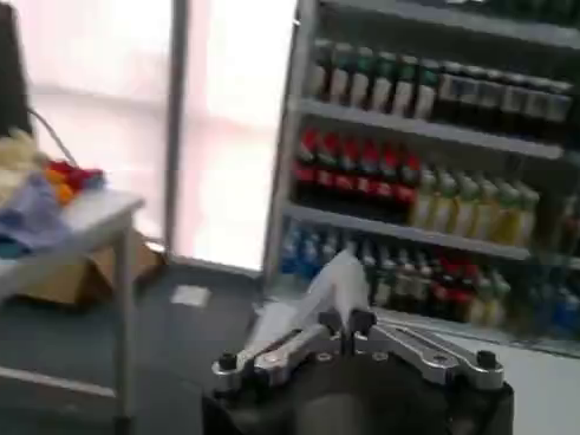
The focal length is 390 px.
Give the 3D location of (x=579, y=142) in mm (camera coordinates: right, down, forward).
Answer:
(911, -237, 1151)

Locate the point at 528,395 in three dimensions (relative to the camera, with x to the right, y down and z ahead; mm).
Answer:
(341, 254, 523)

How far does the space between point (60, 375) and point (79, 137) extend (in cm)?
120.9

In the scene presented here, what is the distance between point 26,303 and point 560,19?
234.0 cm

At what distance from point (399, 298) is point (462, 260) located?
0.28 metres

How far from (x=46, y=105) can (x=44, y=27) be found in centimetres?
36.4

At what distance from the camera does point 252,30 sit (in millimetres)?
1815

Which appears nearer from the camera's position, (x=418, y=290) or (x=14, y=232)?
(x=14, y=232)

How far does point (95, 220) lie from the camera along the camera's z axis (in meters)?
0.89

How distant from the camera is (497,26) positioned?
116.3cm

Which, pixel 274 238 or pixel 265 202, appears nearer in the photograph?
pixel 274 238

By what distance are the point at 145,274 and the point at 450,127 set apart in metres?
1.64

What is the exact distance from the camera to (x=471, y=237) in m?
1.33

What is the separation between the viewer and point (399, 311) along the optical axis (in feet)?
4.67

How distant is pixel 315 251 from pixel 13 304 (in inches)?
53.78

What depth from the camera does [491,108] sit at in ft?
4.09

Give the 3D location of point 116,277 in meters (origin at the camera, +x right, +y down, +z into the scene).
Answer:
(-0.477, 0.165, 1.113)

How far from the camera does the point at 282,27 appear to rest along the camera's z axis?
5.877ft

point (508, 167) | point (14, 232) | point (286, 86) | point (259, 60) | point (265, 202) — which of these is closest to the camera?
point (14, 232)

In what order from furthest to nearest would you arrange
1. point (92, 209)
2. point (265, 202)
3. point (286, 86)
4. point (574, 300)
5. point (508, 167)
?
point (265, 202) > point (508, 167) > point (574, 300) > point (286, 86) > point (92, 209)

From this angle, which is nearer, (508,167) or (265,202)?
(508,167)

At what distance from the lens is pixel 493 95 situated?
123.2 centimetres

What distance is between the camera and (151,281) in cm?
208.5
